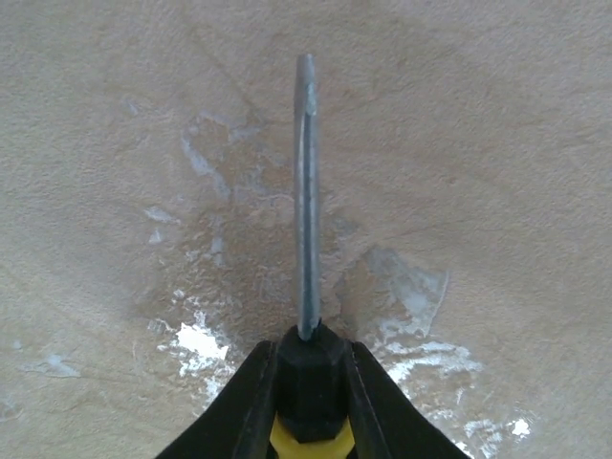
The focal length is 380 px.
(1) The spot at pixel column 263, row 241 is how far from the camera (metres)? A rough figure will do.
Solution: Looks like 0.09 m.
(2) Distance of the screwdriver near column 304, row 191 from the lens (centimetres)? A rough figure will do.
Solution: Depth: 9 cm.
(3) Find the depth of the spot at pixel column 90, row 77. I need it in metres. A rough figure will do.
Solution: It's about 0.08 m away.
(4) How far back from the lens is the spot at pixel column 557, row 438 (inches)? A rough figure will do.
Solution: Close to 4 in.
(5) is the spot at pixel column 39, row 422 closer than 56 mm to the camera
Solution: no
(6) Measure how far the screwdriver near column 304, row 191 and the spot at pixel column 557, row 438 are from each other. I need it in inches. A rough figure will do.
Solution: Straight line: 4 in.
